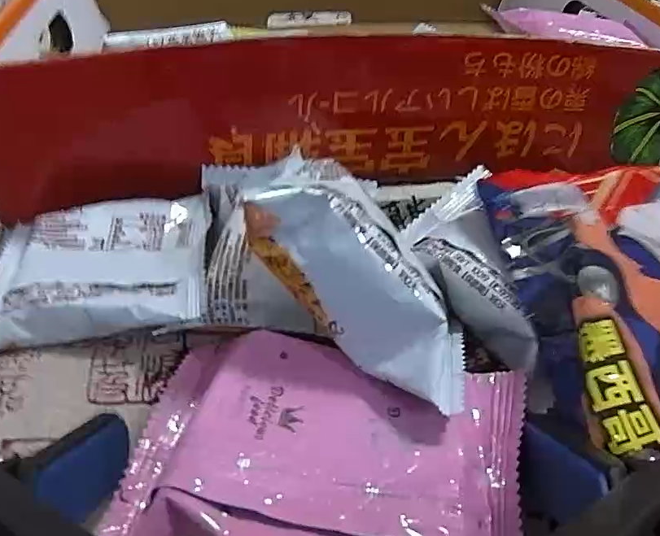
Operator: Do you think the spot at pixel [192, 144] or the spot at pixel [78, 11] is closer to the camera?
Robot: The spot at pixel [192, 144].
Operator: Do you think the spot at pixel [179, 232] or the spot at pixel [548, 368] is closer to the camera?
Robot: The spot at pixel [548, 368].
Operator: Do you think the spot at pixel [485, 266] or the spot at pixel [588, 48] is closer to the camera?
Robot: The spot at pixel [485, 266].
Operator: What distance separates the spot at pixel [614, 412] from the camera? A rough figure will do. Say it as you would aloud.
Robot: Twelve centimetres.
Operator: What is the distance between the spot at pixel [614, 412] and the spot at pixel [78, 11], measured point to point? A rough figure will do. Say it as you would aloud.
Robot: Thirty-five centimetres.
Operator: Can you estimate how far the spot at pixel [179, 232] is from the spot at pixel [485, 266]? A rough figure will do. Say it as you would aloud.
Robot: Nine centimetres.
